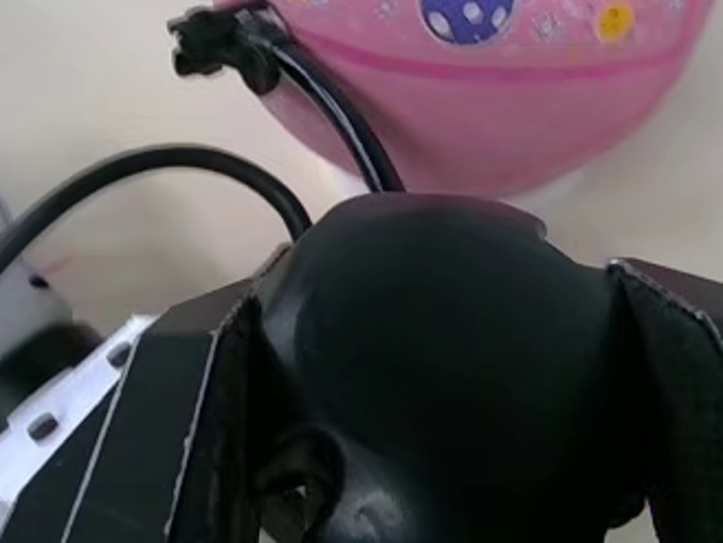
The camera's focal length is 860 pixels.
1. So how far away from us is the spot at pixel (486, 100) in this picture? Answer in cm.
The camera is 26.2 cm from the spot at pixel (486, 100).
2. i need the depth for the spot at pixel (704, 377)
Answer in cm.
It's roughly 7.1 cm from the lens.
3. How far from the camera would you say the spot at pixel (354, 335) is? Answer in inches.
Looks like 3.2 in.
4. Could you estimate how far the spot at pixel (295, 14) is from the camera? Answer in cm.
25.9 cm.
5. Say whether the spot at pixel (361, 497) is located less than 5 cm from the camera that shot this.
Nope
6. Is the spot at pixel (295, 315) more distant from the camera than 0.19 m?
Nope
